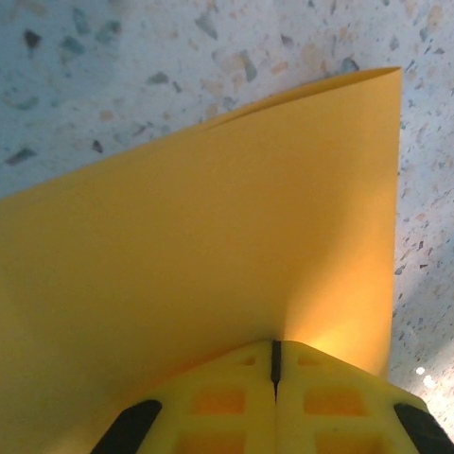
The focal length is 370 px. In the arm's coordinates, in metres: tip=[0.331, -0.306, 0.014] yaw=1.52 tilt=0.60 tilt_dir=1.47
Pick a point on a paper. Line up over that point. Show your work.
Paper: at (238, 231)
Going straight down, the gripper lands at: (272, 357)
Offset right in the picture ≈ -0.008 m
Offset up in the picture ≈ 0.041 m
Picture right, in the arm's axes = (cos(yaw), sin(yaw)) = (cos(1.52), sin(1.52)) = (0.051, 0.999)
Picture up, in the arm's axes = (-sin(yaw), cos(yaw)) = (-0.999, 0.051)
Move = offset right × picture right + offset up × picture up = -0.008 × (0.051, 0.999) + 0.041 × (-0.999, 0.051) = (-0.041, -0.006) m
Target = tip + move = (0.331, -0.306) + (-0.041, -0.006) = (0.290, -0.312) m
Length of the move = √((-0.041)² + (-0.006)²) = 0.041 m
Already lined up (within 0.02 m)? 0.041 ≥ 0.02, so no
